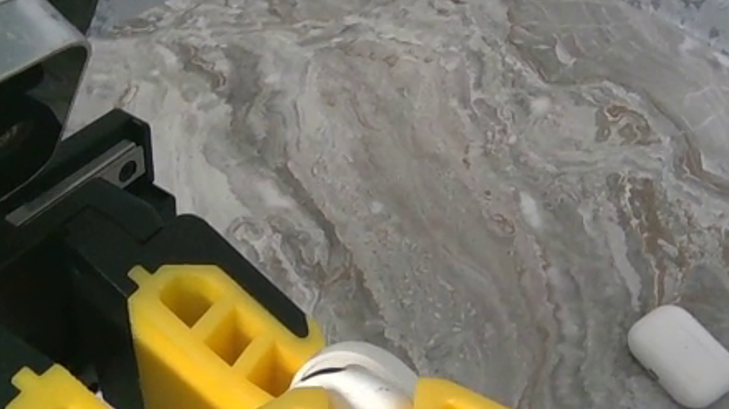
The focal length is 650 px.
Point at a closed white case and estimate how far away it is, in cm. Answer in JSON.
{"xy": [683, 355], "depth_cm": 37.9}
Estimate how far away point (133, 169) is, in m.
0.158
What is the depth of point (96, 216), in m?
0.134
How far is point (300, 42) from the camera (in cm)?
62.0
